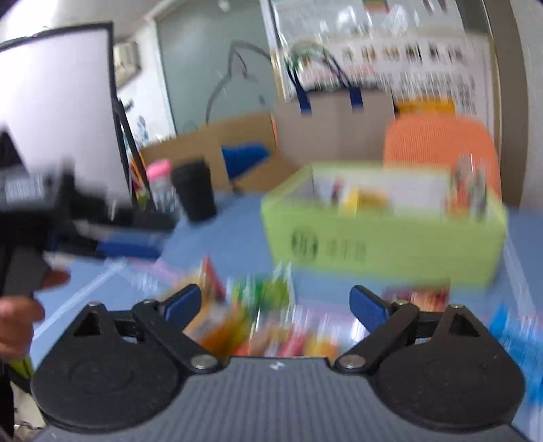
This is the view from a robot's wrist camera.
The surface at (132, 295) is less than 60 centimetres from camera, true? -> Yes.
From the camera's point of view, which is nearer: the surface at (382, 99) or the surface at (274, 96)? -> The surface at (382, 99) sits closer.
I'd like the distance from the camera to the surface at (110, 332). (in cm) -> Looks like 6.0 centimetres.
how far is it the surface at (395, 132) to the surface at (437, 139)
(in cm) -> Approximately 12.5 centimetres.
Which is closer to where the photo was taken from, the surface at (395, 132) or the surface at (405, 271)? -> Going with the surface at (405, 271).
How far is the surface at (437, 139) from me, looking through this camera? (in cm) -> Around 56.7 centimetres.
